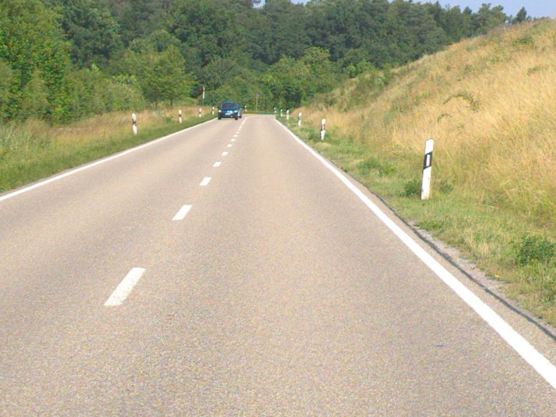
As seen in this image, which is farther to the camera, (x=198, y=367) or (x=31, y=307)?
(x=31, y=307)

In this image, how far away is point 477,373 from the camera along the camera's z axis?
12451 mm

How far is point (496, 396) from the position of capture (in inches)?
452

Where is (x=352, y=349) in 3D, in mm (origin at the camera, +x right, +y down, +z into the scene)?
(469, 876, 13546)

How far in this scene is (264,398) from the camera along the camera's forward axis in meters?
11.3

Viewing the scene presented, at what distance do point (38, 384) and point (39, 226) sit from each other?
550 inches

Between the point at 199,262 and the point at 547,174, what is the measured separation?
41.6 feet

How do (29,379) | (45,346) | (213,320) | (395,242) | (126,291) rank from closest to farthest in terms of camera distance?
1. (29,379)
2. (45,346)
3. (213,320)
4. (126,291)
5. (395,242)

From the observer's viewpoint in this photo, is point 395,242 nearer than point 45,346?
No

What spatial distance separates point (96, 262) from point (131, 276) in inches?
65.4

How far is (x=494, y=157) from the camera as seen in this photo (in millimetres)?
43984

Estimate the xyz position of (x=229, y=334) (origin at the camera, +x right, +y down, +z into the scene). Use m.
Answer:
(-0.32, 0.83, 14.28)

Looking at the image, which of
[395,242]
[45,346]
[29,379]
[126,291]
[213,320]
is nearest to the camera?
[29,379]

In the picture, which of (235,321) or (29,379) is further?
(235,321)

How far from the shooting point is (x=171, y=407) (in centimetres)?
1087

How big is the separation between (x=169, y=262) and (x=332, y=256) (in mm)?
2063

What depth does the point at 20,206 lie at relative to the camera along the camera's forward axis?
29.8 metres

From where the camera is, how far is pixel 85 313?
1563cm

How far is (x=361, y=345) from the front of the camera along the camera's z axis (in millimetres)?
13870

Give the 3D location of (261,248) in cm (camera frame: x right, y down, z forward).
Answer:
(-17, 42, 2261)

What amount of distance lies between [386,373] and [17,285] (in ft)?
19.9

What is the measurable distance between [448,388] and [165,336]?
2914 mm

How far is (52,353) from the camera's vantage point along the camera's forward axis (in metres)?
13.2
